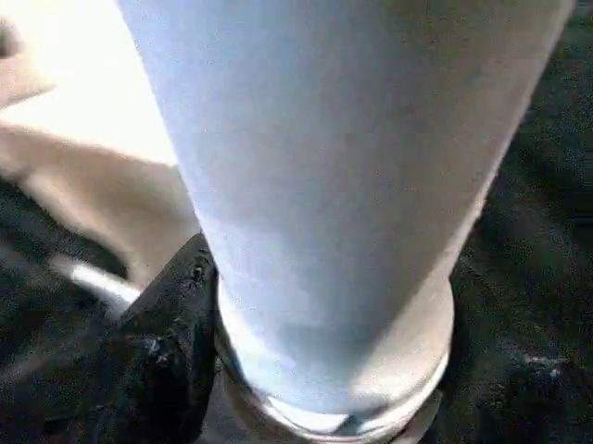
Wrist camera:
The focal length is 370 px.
From the viewpoint of this photo, the leg at pixel (344, 186) is five centimetres away.
From the viewpoint of this photo, the spot at (343, 54) is four centimetres away.
From the viewpoint of this photo, the spot at (356, 334) is six centimetres away.
From the viewpoint of this photo, the spot at (182, 273) is eight centimetres away.
